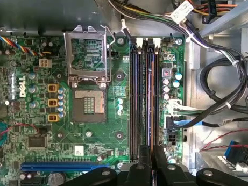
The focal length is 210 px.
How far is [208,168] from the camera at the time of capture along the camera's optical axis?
0.113 meters

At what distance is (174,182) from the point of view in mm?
99

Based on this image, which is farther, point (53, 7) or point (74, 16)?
point (74, 16)

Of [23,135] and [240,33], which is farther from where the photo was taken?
[23,135]

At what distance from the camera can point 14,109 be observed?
10.87 inches

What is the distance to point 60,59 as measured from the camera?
26.7 cm

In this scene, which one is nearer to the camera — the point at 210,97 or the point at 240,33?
the point at 240,33

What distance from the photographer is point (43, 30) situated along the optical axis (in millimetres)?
270

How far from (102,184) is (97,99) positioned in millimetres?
170

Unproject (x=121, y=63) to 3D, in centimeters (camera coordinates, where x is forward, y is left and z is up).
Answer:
(26.4, 0.2, 3.6)

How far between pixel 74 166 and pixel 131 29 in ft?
0.617

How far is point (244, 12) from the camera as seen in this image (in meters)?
0.140

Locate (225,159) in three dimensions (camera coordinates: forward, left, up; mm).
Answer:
(247, -120, -79)

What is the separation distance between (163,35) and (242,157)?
16.7 cm

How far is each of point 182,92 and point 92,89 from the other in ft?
0.371

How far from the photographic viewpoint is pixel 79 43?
26.4 cm

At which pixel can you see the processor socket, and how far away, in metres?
[89,101], 0.269 metres

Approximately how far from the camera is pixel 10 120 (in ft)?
0.910
